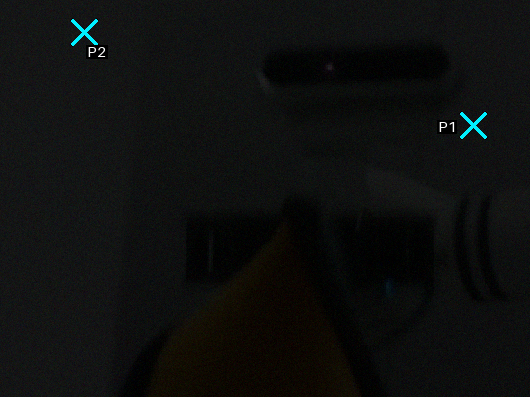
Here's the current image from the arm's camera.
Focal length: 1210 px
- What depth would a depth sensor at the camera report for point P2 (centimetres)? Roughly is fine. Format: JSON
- {"result_cm": 86}
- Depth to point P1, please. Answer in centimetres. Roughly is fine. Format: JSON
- {"result_cm": 156}
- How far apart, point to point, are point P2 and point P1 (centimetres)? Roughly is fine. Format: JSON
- {"result_cm": 80}
